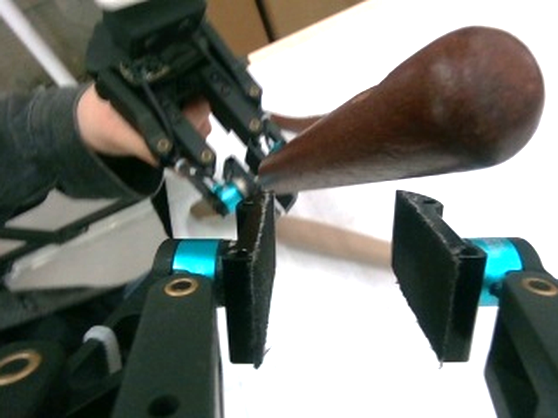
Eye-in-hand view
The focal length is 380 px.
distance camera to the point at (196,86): 22.4 cm.
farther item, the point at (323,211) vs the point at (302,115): The point at (302,115).
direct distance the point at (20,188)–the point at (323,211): 25.2 cm.
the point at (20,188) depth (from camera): 32.3 cm.
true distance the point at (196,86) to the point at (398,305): 18.0 cm.
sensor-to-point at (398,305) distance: 23.0 cm.
